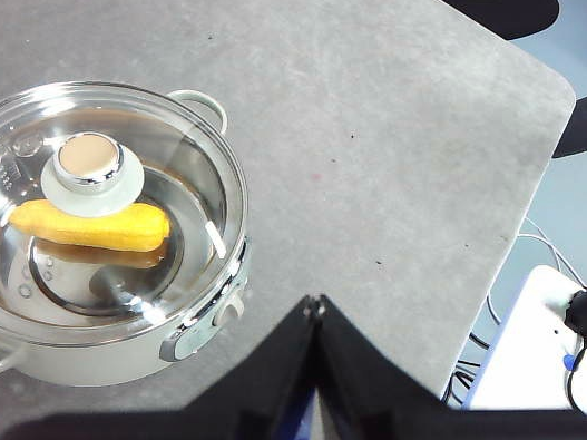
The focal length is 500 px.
The scene depth at the spot at x=11, y=183 is 44.6 cm.
Of the spot at x=558, y=224 and the spot at x=399, y=254, the one sitting further away is the spot at x=558, y=224.
From the viewpoint of this photo, the spot at x=311, y=302 is 12.3 cm away.
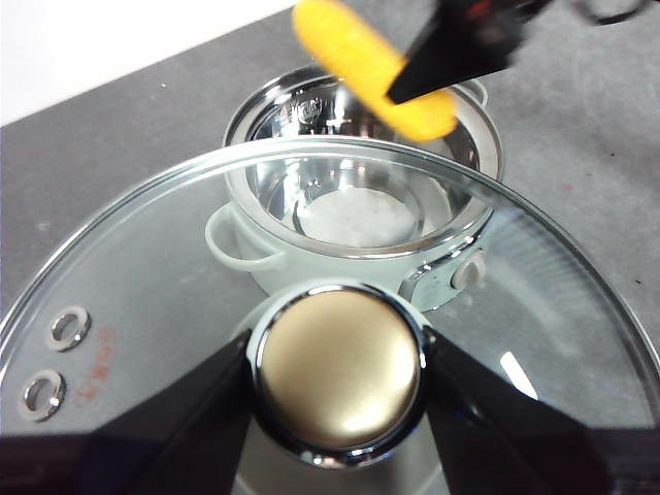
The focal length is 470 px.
The scene depth at the lid located at x=156, y=290 is 45.9 cm.
Of the spot at x=304, y=377 and the spot at x=583, y=300, the one sitting further away is the spot at x=583, y=300.
From the viewpoint of this photo, the spot at x=360, y=205 is 38.6 cm away.
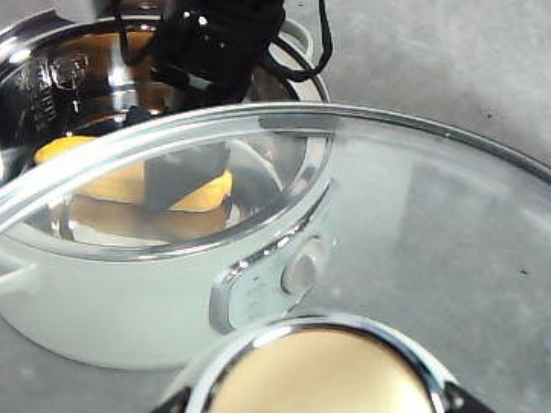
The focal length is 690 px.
The scene depth at the corn located at x=115, y=185 is 24.3 cm.
Of the spot at x=492, y=311 and the spot at x=95, y=351, the one sitting further away is the spot at x=492, y=311.
From the viewpoint of this photo, the spot at x=183, y=92 is 44.0 cm away.
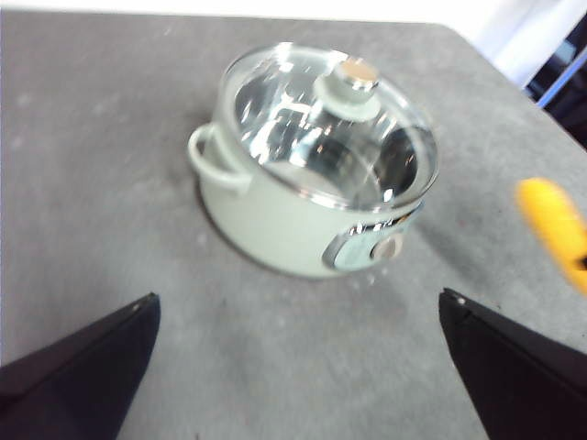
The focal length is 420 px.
The scene depth at the pot located at x=303, y=220 is 36.8 cm.
Of the spot at x=340, y=290 and the spot at x=29, y=375, the one sitting further away is the spot at x=340, y=290.
From the viewpoint of this photo, the spot at x=398, y=84 is 79.8 cm away.
